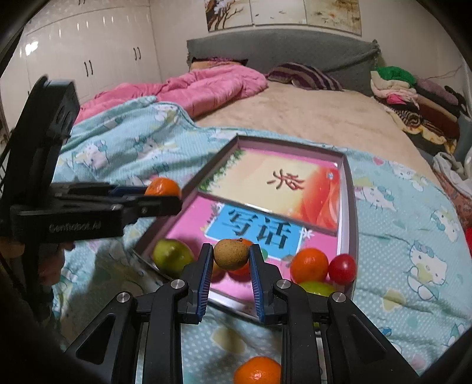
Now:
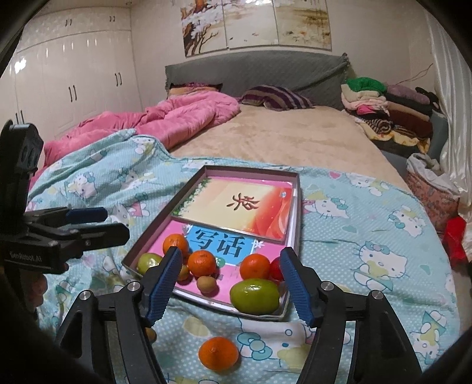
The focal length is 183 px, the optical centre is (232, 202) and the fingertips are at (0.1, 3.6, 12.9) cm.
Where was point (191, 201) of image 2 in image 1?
[222, 174]
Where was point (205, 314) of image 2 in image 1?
[245, 327]
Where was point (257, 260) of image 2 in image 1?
[315, 257]
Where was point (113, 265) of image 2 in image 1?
[122, 252]
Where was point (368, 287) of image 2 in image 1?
[418, 294]
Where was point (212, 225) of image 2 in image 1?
[250, 205]
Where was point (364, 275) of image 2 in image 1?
[416, 280]
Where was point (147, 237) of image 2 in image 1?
[166, 216]
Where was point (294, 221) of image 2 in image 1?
[346, 208]
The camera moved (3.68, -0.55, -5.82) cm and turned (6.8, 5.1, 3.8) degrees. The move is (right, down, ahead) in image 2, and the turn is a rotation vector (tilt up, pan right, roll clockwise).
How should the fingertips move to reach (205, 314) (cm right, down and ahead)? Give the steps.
In image 1: (245, 327)
Lens distortion: significant, but it mostly cancels in the depth
With the camera's turn undone = (245, 327) rotated by (-6.8, -5.1, -3.8) degrees = (239, 360)
Parallax in y = 360 - 314 = 46 px
Pixels from centre = 360 - 202 = 158 px
Depth = (focal length * move down - pixels from centre * move ahead) / parallax = (183 * (-0.55) - 158 * (-5.82)) / 46 = (-100.65 - (-919.56)) / 46 = 818.91 / 46 = 17.8 cm
Right of the camera ~ -3.1 cm
Down from the camera ~ 12.7 cm
Offset = (right, down, depth) - fingertips = (-3.1, 12.7, 17.8) - (0.1, 3.6, 12.9) = (-3.2, 9.1, 4.9) cm
Would closing now pinch that exact spot? no
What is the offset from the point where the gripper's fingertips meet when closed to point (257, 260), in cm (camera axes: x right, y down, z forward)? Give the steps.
In image 1: (315, 257)
Lens distortion: too large to triangulate
Depth by eye ~ 20.6 cm
Right of the camera ~ 2.9 cm
Down from the camera ~ 6.8 cm
Offset = (right, down, depth) - fingertips = (2.9, 6.8, 20.6) - (0.1, 3.6, 12.9) = (2.8, 3.2, 7.7) cm
Would closing now pinch that exact spot? no
